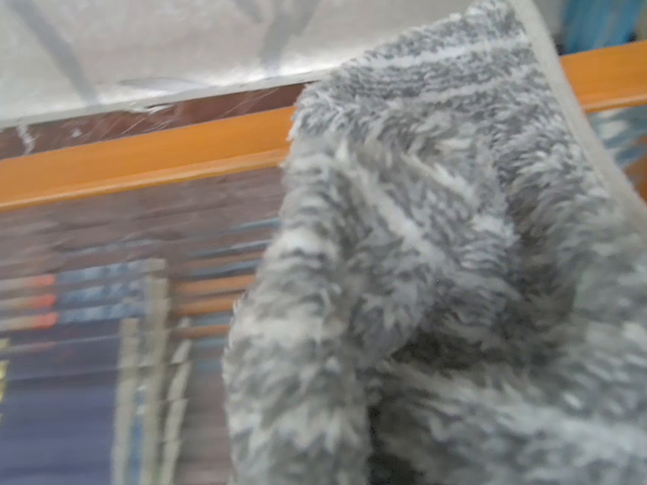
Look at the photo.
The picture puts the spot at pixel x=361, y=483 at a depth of 71 mm.
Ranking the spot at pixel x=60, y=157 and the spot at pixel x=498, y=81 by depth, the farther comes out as the spot at pixel x=60, y=157.
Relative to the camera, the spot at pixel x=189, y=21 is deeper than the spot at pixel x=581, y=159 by 273 mm.
